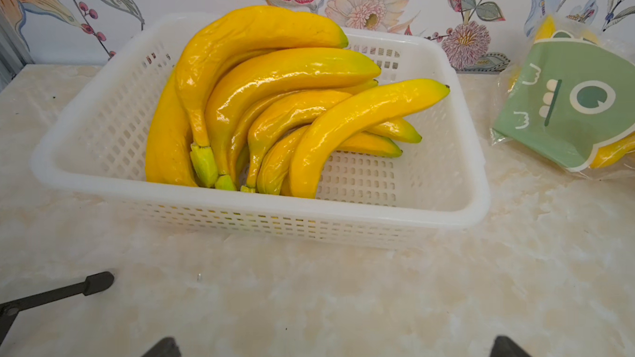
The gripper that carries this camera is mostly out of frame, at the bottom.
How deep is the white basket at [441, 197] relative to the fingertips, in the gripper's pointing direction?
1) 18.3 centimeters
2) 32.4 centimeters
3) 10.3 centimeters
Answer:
1
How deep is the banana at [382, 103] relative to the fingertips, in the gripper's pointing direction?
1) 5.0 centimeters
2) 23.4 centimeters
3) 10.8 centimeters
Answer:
2
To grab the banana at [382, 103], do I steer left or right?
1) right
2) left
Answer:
1
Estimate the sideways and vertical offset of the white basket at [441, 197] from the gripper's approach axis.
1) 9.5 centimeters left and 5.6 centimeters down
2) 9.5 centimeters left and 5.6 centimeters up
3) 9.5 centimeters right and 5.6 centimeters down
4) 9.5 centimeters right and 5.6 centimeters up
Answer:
3
